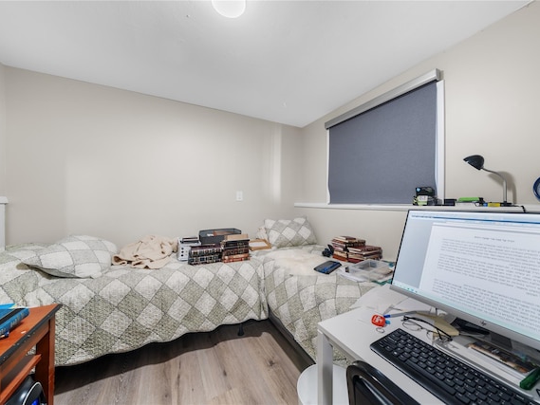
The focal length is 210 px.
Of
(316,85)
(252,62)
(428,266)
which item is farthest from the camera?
(316,85)

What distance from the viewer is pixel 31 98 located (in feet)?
6.32

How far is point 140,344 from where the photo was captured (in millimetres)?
1539

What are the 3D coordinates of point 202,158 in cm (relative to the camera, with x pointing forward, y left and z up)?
(255, 79, 52)

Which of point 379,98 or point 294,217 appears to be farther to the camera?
point 294,217

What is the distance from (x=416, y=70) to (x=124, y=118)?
9.02 ft

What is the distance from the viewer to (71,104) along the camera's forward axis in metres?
2.04

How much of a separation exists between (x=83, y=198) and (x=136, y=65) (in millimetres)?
1306

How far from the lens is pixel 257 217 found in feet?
9.36

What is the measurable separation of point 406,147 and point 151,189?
253 centimetres

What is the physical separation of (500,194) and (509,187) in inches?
2.3

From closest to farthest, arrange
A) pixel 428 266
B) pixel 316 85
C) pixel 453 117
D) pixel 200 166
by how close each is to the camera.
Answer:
pixel 428 266
pixel 453 117
pixel 316 85
pixel 200 166

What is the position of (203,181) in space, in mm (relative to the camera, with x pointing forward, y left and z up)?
(2558, 785, 251)

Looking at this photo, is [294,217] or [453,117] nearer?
[453,117]

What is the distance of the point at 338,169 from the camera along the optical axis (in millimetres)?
2469

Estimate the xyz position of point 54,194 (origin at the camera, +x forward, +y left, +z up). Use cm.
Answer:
(198, 193, 7)

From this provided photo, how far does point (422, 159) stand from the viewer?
1627mm

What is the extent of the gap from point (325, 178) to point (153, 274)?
2097mm

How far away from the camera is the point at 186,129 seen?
2.47 meters

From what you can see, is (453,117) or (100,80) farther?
(100,80)

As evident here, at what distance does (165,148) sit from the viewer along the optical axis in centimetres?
238

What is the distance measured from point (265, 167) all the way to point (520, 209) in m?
2.36

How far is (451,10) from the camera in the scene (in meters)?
1.18
